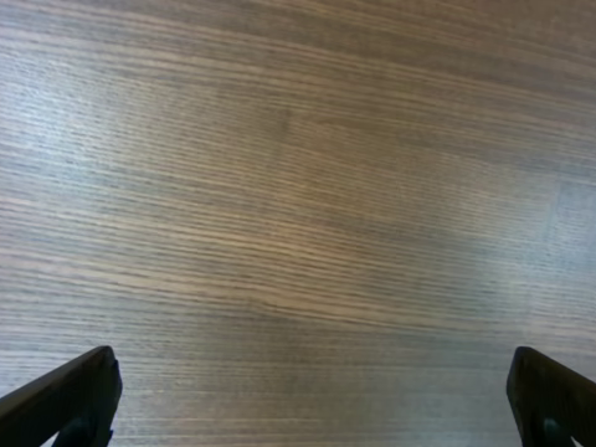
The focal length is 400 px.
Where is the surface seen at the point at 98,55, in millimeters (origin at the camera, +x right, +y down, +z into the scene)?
(-86, -73, 179)

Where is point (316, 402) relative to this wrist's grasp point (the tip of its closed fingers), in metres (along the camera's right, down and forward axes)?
(0.006, 0.062, 0.120)

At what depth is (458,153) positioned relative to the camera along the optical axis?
21.2 cm

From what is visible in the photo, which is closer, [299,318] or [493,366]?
[299,318]

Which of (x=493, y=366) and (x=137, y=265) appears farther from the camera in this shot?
(x=493, y=366)

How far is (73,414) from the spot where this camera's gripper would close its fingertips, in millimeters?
50

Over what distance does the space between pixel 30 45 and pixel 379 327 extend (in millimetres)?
208

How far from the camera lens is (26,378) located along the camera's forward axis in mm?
189

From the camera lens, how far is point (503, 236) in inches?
8.76

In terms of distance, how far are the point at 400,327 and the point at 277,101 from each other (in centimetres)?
13.5

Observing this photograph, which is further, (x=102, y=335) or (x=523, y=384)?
(x=102, y=335)

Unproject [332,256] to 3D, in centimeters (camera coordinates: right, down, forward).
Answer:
(1.8, 1.7, 20.7)

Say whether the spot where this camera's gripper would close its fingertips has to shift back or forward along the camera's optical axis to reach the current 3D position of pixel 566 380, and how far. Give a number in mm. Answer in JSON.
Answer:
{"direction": "back", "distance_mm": 22}

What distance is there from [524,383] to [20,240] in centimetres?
19.9

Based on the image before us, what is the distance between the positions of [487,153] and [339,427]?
0.171 m

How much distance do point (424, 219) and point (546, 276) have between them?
0.292 feet

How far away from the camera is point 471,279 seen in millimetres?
222

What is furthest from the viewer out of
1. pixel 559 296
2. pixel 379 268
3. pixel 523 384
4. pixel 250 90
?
pixel 559 296

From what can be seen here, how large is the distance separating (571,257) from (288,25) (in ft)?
0.682

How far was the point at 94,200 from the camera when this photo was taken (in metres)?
0.185

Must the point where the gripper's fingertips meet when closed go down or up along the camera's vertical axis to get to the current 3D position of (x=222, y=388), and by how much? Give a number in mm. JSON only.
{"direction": "down", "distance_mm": 49}

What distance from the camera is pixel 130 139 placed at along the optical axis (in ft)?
0.605

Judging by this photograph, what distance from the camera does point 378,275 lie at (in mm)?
212

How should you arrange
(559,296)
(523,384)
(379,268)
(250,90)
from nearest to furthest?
(523,384), (250,90), (379,268), (559,296)

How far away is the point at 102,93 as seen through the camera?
7.10 inches

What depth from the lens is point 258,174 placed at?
0.196 meters

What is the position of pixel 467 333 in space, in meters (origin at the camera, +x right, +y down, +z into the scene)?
(0.097, 0.063, 0.226)
